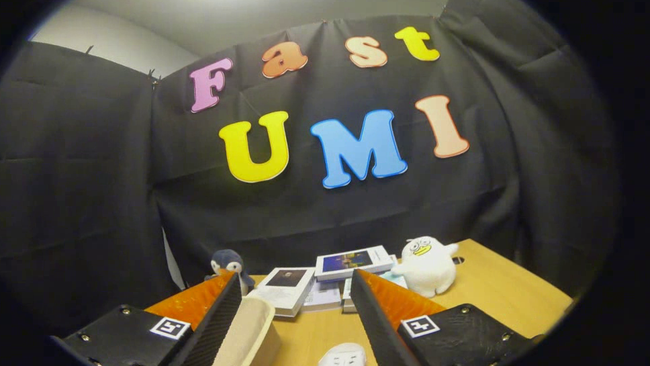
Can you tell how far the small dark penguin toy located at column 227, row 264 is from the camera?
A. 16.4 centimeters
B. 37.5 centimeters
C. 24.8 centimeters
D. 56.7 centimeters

D

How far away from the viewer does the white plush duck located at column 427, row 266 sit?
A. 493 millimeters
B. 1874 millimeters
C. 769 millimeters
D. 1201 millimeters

A

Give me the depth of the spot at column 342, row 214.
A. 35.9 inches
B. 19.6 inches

A

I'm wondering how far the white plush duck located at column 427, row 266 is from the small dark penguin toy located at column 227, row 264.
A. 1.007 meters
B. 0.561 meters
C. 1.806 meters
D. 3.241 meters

B

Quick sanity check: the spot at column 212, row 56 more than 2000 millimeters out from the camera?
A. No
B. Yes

A

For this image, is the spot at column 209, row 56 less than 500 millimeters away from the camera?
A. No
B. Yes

A

